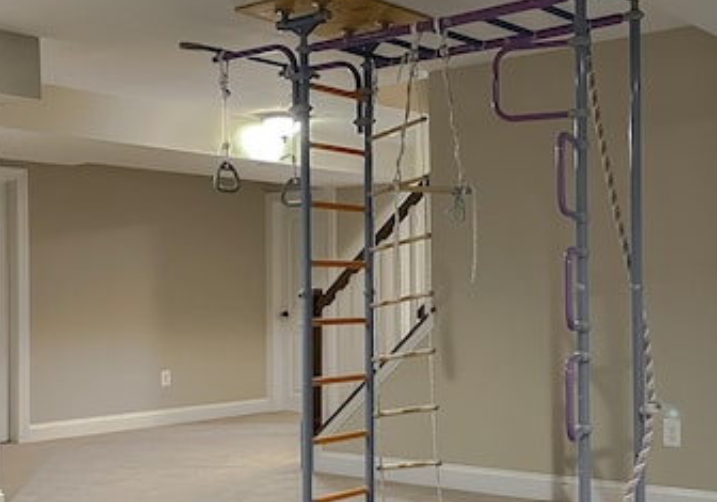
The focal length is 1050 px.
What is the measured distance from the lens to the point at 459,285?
5.54m

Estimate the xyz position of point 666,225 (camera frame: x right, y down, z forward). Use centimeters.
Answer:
(143, -12, 478)

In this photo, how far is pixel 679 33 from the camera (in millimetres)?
4725

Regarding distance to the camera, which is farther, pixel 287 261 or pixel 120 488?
pixel 287 261

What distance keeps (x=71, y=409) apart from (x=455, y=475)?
3.63 meters

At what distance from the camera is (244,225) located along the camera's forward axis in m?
9.29

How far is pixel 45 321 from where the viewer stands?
7928mm

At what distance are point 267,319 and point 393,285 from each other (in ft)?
8.52

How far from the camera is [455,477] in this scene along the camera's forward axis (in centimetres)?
547

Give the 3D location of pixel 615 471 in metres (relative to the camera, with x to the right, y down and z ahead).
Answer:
(1.22, 1.05, 4.93)

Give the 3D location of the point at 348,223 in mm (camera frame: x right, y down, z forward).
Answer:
(-75, -234, 8943)

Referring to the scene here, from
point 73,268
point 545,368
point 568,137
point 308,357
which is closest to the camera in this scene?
point 568,137

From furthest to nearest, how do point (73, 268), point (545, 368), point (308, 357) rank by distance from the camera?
1. point (73, 268)
2. point (545, 368)
3. point (308, 357)

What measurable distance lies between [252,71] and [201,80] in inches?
15.1

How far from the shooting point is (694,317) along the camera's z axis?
4691mm

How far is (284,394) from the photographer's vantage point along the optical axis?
9409 millimetres

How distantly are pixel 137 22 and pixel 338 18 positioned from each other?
36.8 inches

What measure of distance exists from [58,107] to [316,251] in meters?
2.99

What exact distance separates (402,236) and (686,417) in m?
2.80

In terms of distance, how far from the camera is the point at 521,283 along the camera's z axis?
17.4ft

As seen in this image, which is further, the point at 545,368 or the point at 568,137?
the point at 545,368

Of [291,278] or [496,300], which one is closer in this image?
[496,300]

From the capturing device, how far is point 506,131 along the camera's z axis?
17.6 ft
